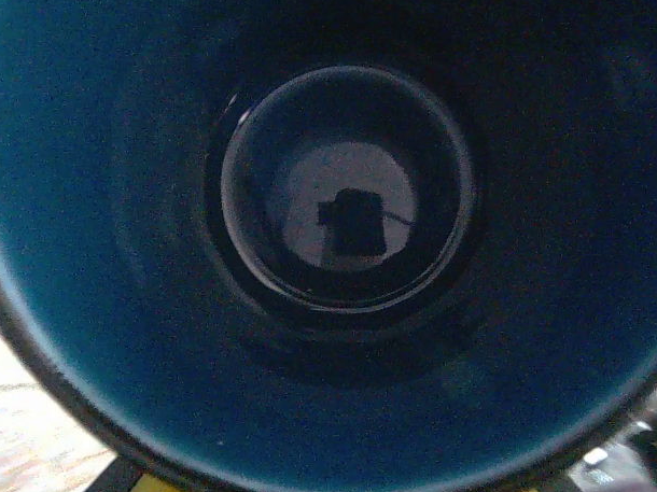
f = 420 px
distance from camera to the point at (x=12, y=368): 332 mm
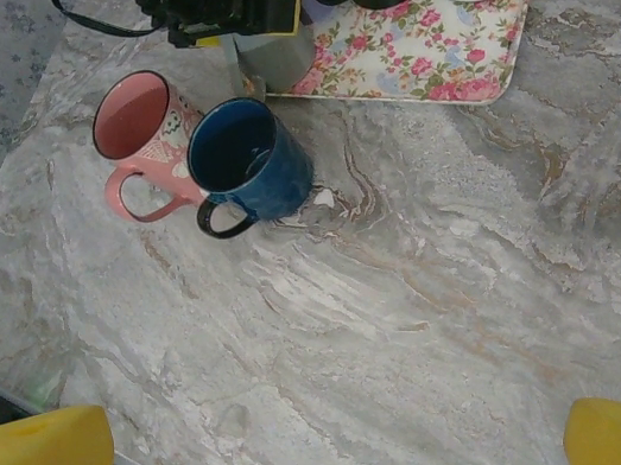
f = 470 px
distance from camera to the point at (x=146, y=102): 455 mm
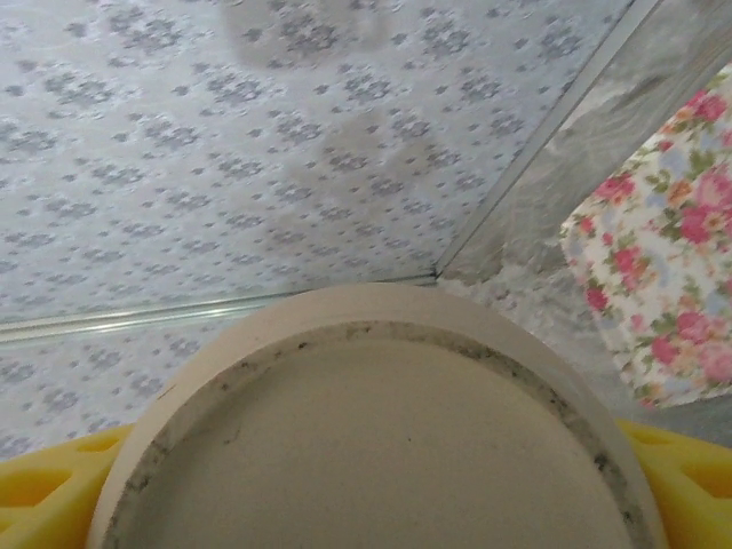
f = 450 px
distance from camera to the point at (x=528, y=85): 497 mm
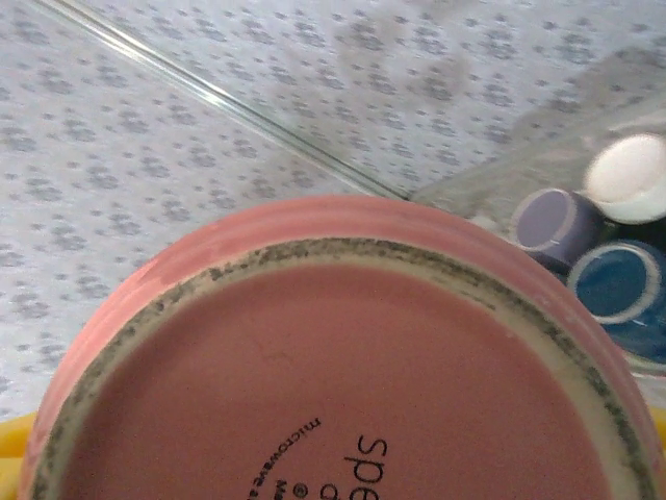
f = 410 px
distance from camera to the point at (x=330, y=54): 609 mm
